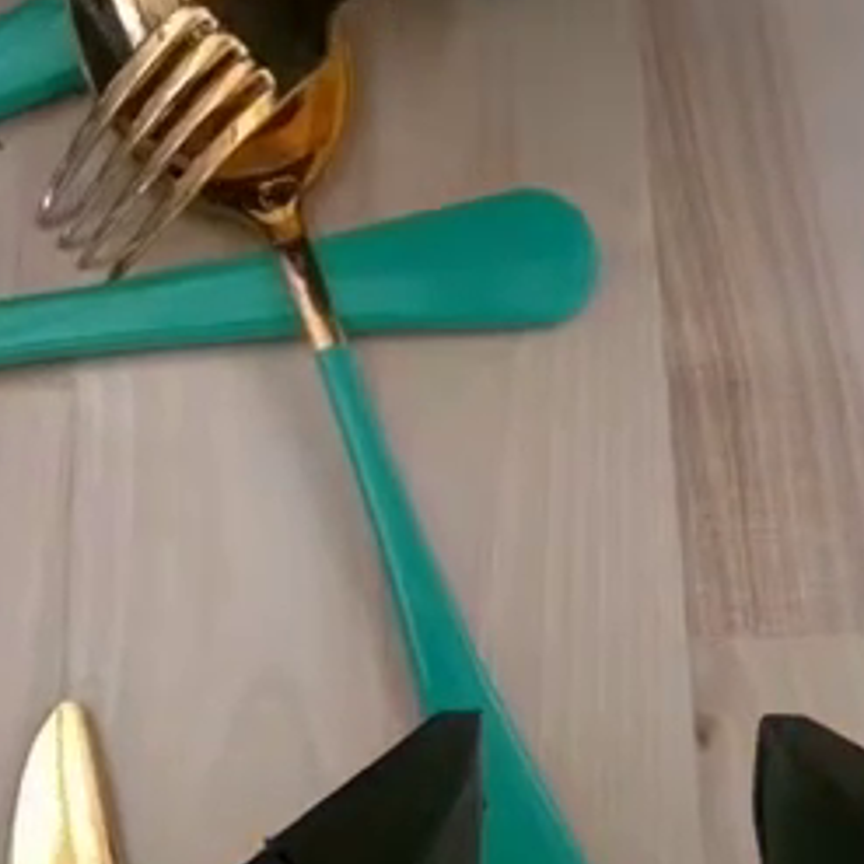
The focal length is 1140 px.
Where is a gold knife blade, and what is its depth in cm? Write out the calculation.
Location: (64, 848)
Edge pixels: (7, 846), (110, 828)
Span in the image = √((110 - 7)² + (846 - 828)²) = 105 px
Real span ≈ 1.4 cm
Depth = focal length × real span / span in the image = 1140 × 1.4 / 105 = 15.2 cm
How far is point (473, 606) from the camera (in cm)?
17.6
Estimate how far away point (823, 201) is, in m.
0.198
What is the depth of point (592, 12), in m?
0.202
